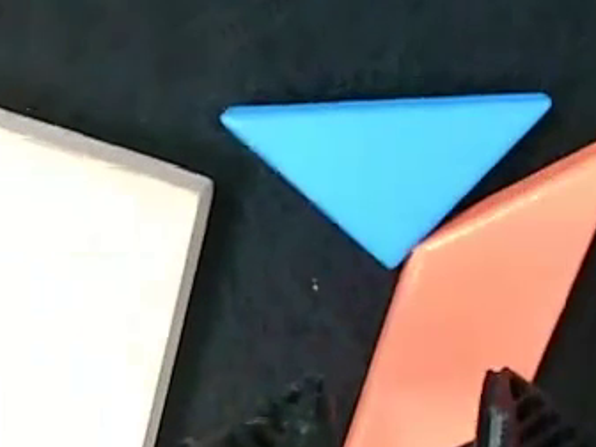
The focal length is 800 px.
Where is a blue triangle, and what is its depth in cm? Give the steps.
Pixel: (387, 158)
Edges: (385, 100), (392, 267)
Apparent size = √((392 − 385)² + (267 − 100)²) = 167 px
Physical size ≈ 2.6 cm
Depth = focal length × physical size / apparent size = 800 × 2.6 / 167 = 12.5 cm
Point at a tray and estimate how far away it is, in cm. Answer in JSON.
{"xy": [4, 311], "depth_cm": 13.8}
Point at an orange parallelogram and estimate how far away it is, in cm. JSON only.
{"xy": [474, 311], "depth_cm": 13.1}
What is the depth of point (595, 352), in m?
0.139
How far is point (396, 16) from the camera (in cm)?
11.9
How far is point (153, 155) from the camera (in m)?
0.128
